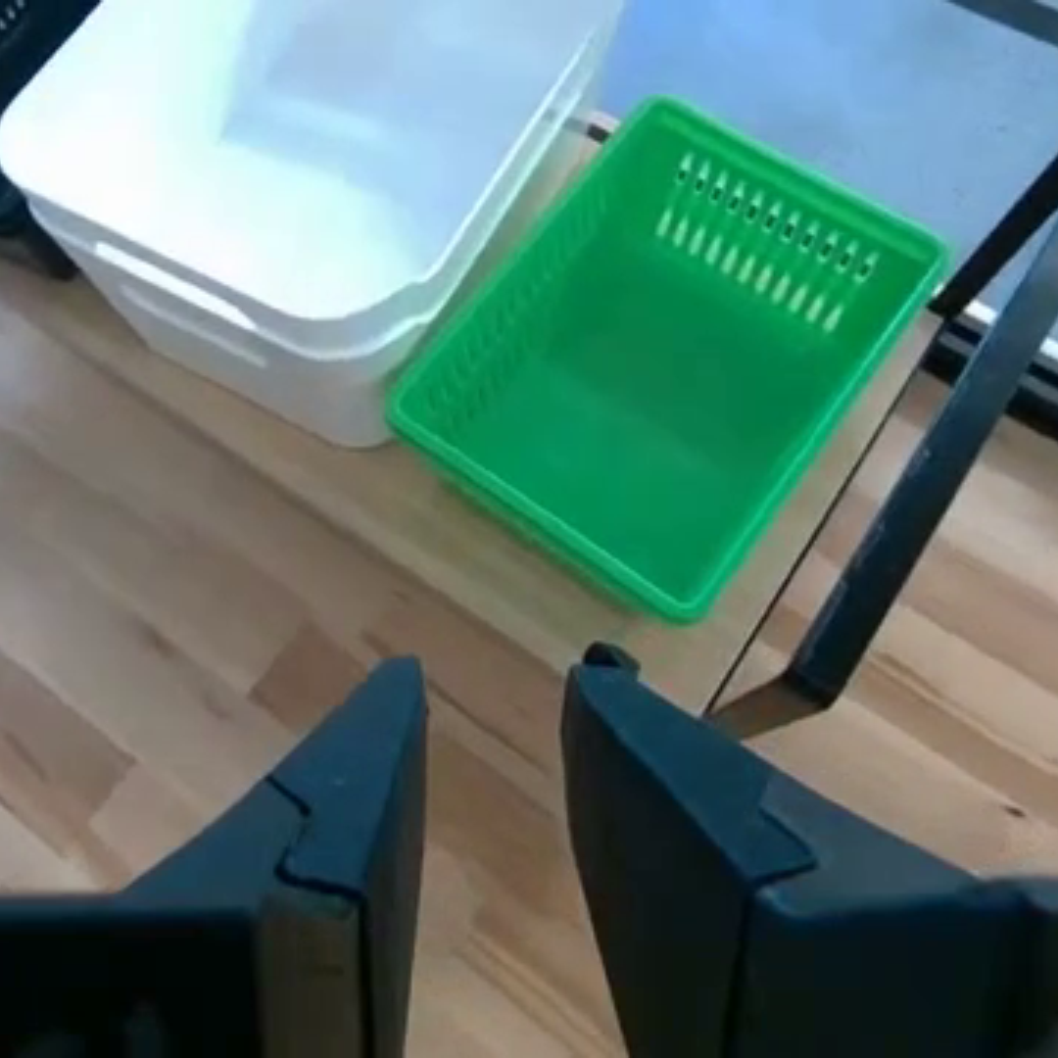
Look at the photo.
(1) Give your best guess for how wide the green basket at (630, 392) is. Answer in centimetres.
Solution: 11.3
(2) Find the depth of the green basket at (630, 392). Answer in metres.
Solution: 0.355
